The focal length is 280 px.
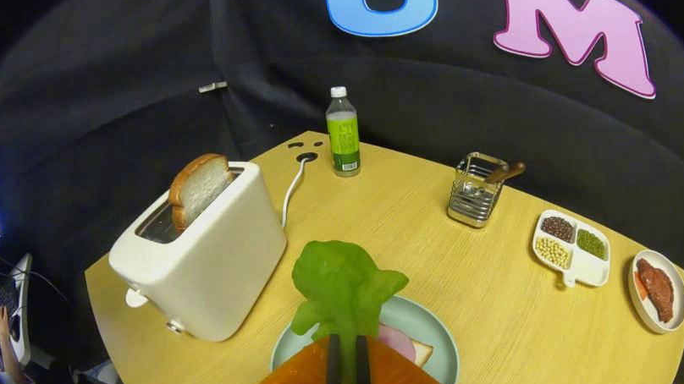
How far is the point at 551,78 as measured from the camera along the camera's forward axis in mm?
355

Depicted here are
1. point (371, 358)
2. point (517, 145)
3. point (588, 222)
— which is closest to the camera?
point (371, 358)

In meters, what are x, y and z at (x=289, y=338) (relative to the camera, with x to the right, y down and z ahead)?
(-0.061, 0.183, 0.261)

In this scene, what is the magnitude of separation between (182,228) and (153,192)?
2.550ft

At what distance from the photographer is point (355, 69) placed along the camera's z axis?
639 millimetres

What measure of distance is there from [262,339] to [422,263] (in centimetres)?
24.9

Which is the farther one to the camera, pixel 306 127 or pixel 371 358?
pixel 306 127

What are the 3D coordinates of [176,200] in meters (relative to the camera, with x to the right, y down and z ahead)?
(-0.165, 0.004, 0.243)

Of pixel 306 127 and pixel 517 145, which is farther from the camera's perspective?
pixel 306 127

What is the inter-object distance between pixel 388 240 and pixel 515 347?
25.9 centimetres

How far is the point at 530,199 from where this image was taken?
45.1 cm

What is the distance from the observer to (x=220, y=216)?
0.273 meters

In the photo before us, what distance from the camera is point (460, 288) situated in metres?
0.324

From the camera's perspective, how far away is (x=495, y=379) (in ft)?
0.658

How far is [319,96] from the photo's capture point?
77.3 centimetres

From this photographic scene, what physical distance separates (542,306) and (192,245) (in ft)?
1.404

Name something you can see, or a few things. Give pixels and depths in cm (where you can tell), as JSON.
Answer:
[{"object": "leafy greens", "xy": [344, 288]}, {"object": "toaster", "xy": [209, 254], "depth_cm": 25.8}, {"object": "pale green plate", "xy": [433, 338], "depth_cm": 25.2}]

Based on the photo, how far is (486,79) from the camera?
0.452 meters
